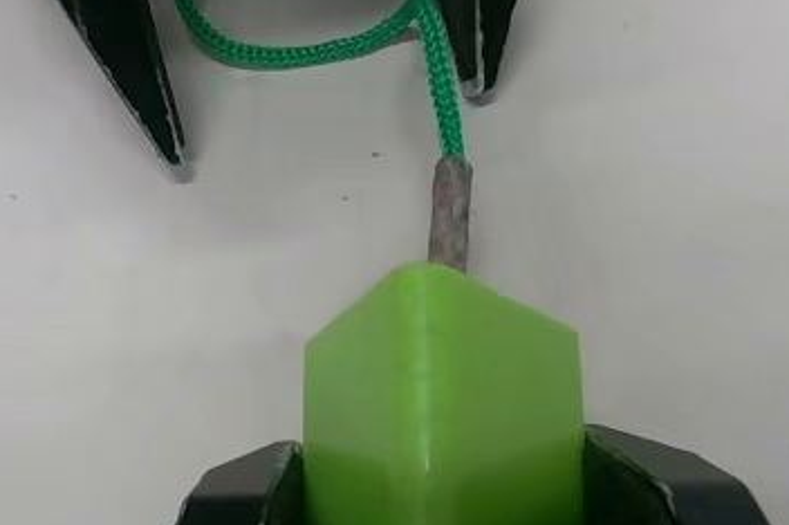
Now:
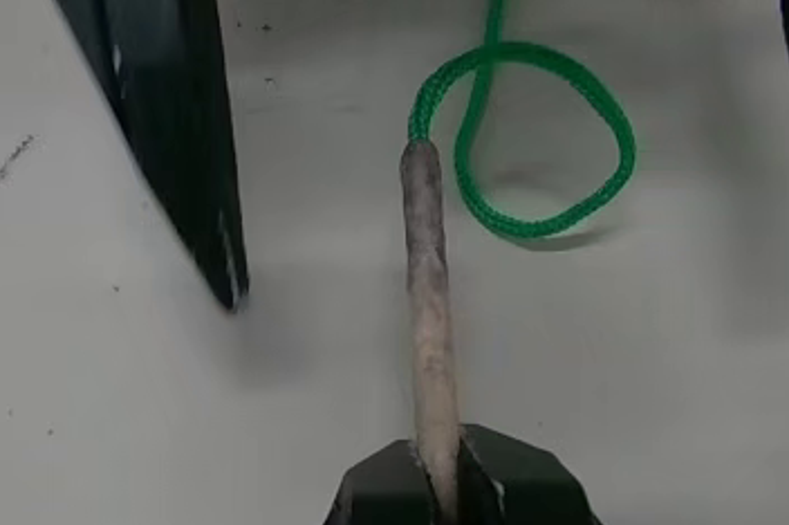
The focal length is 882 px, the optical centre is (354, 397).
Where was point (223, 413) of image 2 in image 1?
[97, 426]
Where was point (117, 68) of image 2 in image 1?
moved
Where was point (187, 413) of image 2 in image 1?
[56, 428]
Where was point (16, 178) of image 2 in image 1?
out of view
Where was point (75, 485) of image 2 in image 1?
out of view
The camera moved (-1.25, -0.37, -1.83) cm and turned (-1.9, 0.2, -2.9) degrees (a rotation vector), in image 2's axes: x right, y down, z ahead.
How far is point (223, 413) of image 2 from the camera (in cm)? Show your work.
In image 1: (97, 426)
Lens distortion: small
Without the rotation = (97, 426) rotated by (1.9, -0.2, 2.9) degrees = (93, 384)
Shift in x = 93 - 223 = -130 px
Pixels from centre = 93 - 354 = -261 px
Depth = (focal length * move right - pixels from centre * move ahead) / shift = (882 * (-1.25) - (-261) * (-1.83)) / (-130) = (-1102.5 - 477.63) / (-130) = -1580.13 / (-130) = 12.2 cm
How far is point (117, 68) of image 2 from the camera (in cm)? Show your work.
In image 1: it moved, so can't triangulate
Depth ≈ 8.8 cm
